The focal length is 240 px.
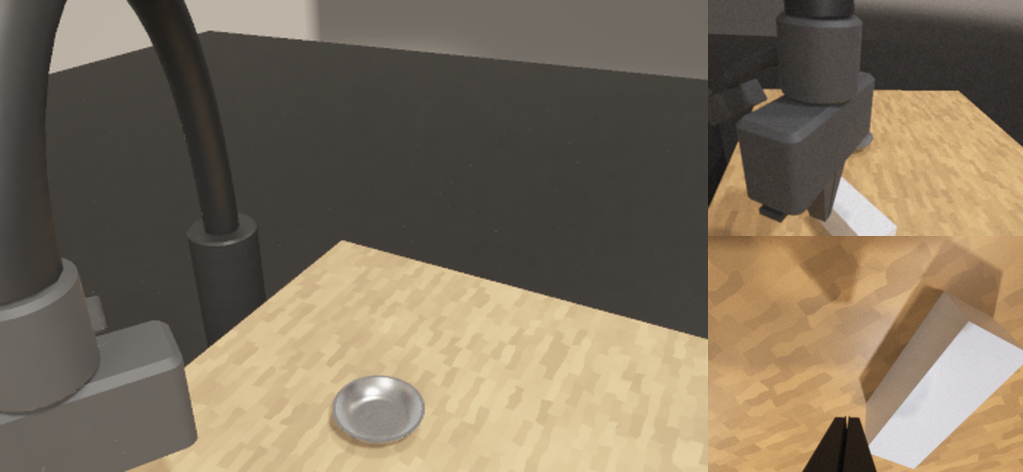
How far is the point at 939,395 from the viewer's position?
136 millimetres

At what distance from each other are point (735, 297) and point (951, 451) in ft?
0.728

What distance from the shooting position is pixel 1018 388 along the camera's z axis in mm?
189

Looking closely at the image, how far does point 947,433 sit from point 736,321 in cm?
15.8

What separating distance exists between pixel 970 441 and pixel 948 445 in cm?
2.0

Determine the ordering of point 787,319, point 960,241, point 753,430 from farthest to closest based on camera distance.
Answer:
point 753,430 > point 787,319 > point 960,241

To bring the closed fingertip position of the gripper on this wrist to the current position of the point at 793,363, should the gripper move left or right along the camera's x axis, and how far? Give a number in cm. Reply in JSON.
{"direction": "left", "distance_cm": 4.6}

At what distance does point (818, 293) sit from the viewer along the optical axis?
0.155 meters

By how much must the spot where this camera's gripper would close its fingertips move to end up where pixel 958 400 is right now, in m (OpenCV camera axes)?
(0.060, -0.009, 0.021)

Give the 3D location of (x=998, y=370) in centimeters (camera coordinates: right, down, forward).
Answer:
(6.8, 0.8, 12.6)

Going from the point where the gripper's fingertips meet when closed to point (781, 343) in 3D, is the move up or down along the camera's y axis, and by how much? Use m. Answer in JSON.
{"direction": "up", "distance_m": 0.043}

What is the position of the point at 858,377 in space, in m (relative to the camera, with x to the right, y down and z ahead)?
(-0.006, 0.018, 0.189)

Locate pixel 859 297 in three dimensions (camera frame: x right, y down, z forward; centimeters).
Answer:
(-0.4, -3.6, 15.6)

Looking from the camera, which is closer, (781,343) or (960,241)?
(960,241)

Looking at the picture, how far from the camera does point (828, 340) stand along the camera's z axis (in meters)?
0.173

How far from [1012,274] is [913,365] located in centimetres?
7.9

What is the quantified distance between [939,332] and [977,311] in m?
0.034

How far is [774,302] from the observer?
15.9cm

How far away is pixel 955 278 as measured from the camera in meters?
0.147

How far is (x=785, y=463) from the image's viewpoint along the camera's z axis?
0.818 ft

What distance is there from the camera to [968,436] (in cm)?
21.9

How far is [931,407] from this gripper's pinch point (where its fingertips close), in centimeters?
5.3

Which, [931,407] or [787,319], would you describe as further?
[787,319]

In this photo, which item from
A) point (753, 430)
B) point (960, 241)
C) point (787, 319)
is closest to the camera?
point (960, 241)

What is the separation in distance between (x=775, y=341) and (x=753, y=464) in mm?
155

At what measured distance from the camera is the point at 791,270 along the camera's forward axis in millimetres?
148
